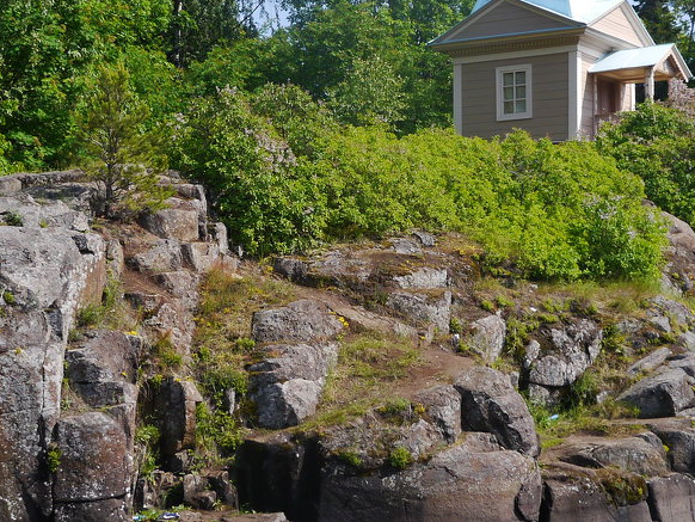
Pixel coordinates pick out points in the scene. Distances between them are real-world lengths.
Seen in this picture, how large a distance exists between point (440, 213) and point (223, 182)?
13.3ft

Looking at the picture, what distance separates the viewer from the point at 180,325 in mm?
14792

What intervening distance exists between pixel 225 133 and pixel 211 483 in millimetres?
6666

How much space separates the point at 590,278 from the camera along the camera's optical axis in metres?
19.5

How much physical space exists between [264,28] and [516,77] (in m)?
12.6

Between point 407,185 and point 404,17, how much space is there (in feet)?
90.4

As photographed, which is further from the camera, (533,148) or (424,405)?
(533,148)

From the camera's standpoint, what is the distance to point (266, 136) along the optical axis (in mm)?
18148

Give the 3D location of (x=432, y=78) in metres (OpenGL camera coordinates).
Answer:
(2.99, 6.39, -37.87)

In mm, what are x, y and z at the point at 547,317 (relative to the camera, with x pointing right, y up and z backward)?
(3232, -903, -17591)

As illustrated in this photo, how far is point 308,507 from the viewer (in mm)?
12766

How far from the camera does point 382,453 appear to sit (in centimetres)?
1285

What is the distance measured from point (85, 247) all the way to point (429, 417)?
490 centimetres

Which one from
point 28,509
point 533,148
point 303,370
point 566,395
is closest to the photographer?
point 28,509

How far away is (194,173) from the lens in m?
18.2

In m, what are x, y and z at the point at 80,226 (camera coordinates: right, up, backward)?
(-3.58, 0.47, -14.78)

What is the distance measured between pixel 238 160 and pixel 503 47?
14.4m

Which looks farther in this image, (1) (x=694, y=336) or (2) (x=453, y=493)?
(1) (x=694, y=336)

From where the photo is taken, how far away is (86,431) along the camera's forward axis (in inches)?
465

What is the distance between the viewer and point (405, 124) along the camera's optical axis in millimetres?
35982

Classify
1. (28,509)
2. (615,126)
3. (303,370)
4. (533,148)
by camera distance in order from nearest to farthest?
(28,509), (303,370), (533,148), (615,126)

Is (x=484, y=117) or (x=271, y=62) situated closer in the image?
(x=484, y=117)

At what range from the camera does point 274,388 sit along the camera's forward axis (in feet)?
45.5
